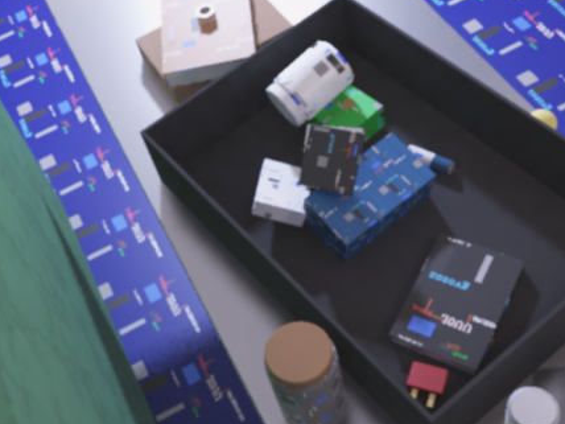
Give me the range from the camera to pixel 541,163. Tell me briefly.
From the viewpoint of this photo, pixel 541,163 is 4 feet away.
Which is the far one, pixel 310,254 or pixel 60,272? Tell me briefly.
Of pixel 310,254 and pixel 60,272, the more distant from the viewpoint is pixel 60,272.
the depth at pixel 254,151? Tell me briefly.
From the lens, pixel 254,151 is about 5 feet away.
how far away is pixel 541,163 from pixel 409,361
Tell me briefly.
The distance from pixel 409,361 to pixel 541,163 is 1 foot.
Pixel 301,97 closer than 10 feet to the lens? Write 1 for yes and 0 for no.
1
